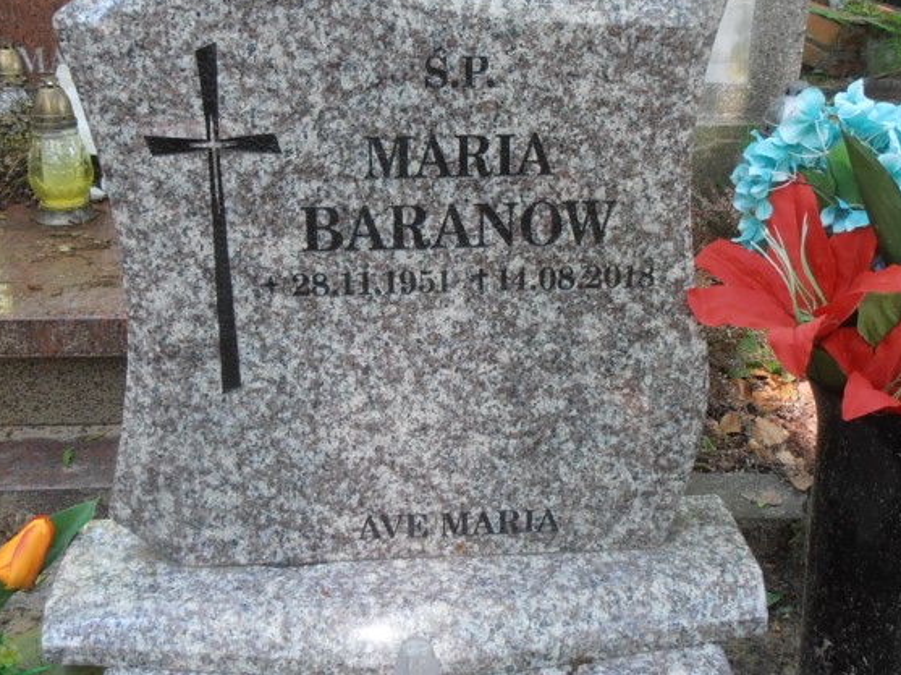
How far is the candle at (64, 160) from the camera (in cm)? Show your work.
Opposite edges: (55, 77), (55, 227)
Physical size ≈ 25.5 cm
Size in the image = 227 - 77 = 150 px
Focal length ≈ 1150 px
Distance from the camera = focal length * physical size / size in the image = 1150 * 25.5 / 150 = 195.5 cm
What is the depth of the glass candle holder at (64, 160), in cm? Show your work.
Opposite edges: (53, 76), (52, 226)
Physical size ≈ 25.6 cm
Size in the image = sqrt((53 - 52)^2 + (226 - 76)^2) = 150 px
Distance from the camera = focal length * physical size / size in the image = 1150 * 25.6 / 150 = 196.3 cm
